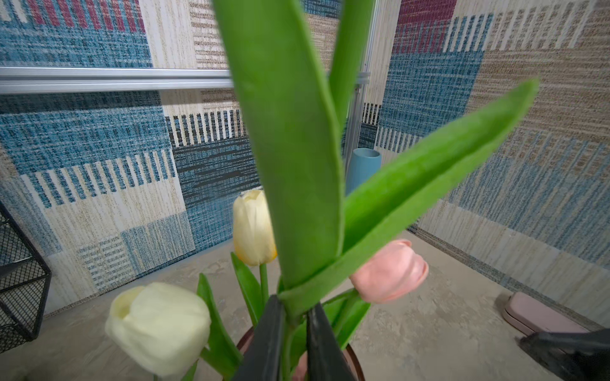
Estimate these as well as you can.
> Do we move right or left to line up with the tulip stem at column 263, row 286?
Left.
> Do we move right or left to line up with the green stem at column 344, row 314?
Right.
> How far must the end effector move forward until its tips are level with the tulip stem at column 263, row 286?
5.3 cm.
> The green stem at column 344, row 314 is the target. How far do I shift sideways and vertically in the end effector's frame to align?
Right by 3.8 cm and down by 5.7 cm.
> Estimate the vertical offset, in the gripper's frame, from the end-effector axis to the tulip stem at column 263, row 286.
Down by 5.2 cm.
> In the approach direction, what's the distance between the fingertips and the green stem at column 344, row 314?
3.5 cm.
